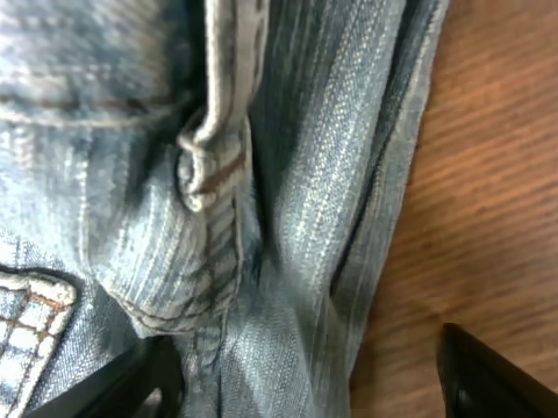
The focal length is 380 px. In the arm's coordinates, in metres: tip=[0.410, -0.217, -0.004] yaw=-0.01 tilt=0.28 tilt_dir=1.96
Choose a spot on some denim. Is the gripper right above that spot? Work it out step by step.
Denim: at (279, 197)
Going straight down, the gripper lands at: (309, 343)
Gap right in the image: about -0.005 m
Gap up in the image: about 0.038 m
Image right, in the arm's axes = (cos(yaw), sin(yaw)) = (cos(-0.01), sin(-0.01)) = (1.000, -0.010)
Image up, in the arm's axes = (-sin(yaw), cos(yaw)) = (0.010, 1.000)
Move = gap right * image right + gap up * image up = -0.005 * (1.000, -0.010) + 0.038 * (0.010, 1.000) = (-0.005, 0.038) m
New position = tip + move = (0.410, -0.217) + (-0.005, 0.038) = (0.405, -0.179) m
Distance to move = sqrt((-0.005)^2 + 0.038^2) = 0.038 m
Lined up (within 0.02 m)? 0.038 >= 0.02, so no
